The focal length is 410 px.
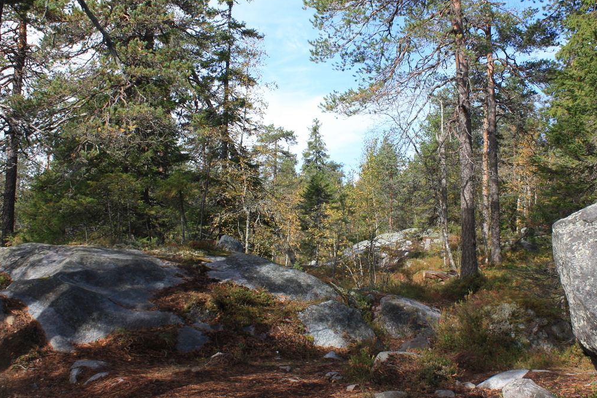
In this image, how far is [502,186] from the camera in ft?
86.8

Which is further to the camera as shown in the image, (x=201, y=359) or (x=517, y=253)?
(x=517, y=253)

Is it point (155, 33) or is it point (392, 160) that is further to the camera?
point (392, 160)

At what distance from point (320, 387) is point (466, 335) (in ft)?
11.5

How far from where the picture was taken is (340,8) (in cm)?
1120

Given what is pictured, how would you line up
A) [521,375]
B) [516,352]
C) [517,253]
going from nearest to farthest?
[521,375] → [516,352] → [517,253]

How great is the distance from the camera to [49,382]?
6.01m

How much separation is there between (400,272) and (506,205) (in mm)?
11460

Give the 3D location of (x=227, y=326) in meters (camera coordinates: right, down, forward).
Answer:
(-1.33, 2.50, 8.47)

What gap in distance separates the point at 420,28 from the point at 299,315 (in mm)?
8052

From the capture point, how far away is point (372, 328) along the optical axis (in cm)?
975

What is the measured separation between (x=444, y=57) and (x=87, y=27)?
10644 millimetres

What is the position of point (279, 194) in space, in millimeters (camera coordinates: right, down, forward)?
(-849, -243, 20994)

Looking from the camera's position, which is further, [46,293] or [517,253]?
[517,253]

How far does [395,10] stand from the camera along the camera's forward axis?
38.1ft

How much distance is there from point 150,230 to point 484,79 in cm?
1562

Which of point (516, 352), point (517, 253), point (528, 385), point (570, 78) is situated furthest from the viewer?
point (517, 253)

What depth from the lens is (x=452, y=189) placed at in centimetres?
3080

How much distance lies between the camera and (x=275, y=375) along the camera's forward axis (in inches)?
257

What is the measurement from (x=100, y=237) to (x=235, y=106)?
8.07 m

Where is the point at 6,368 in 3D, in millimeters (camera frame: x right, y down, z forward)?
(-3961, 2320, 6347)

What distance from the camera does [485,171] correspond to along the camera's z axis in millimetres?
13755

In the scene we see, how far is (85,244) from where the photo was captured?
483 inches
